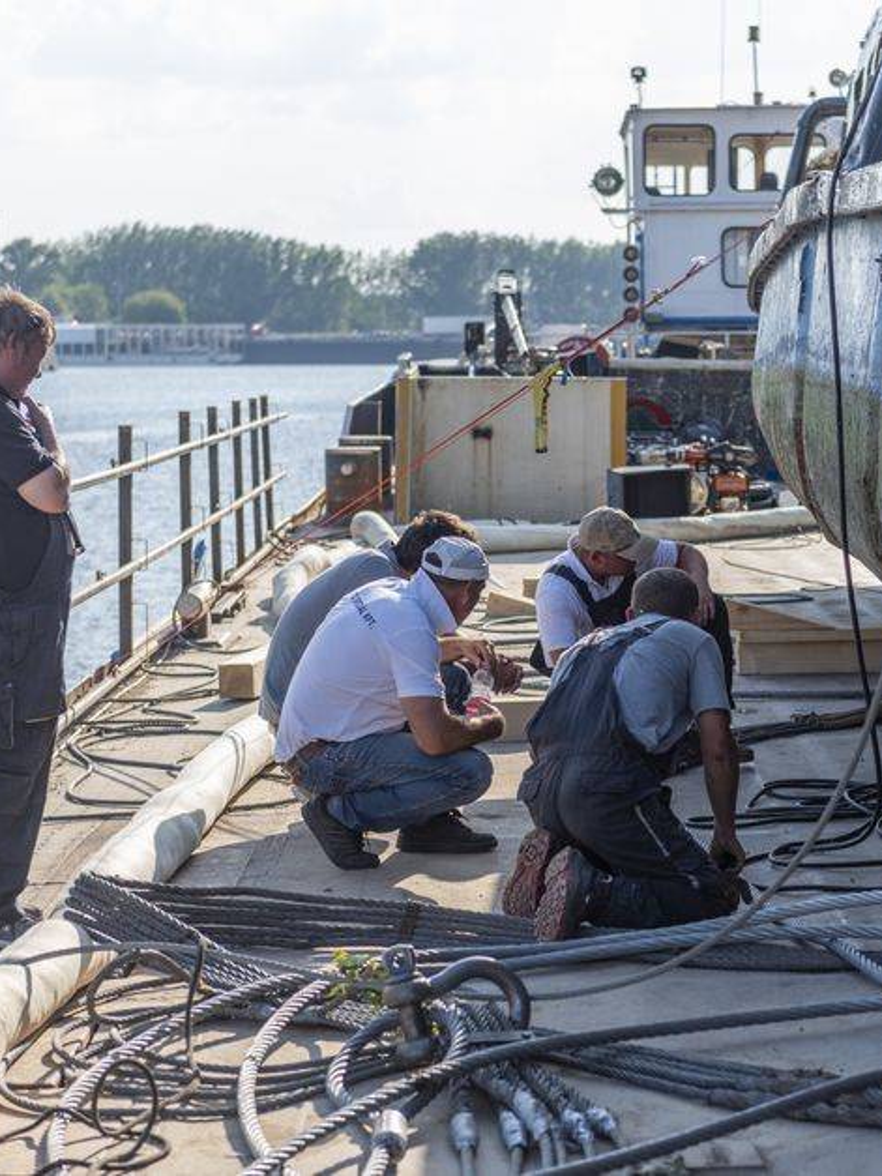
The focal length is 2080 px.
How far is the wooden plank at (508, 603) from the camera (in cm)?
1157.8
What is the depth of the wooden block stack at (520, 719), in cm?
800.8
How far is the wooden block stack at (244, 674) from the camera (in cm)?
952.3
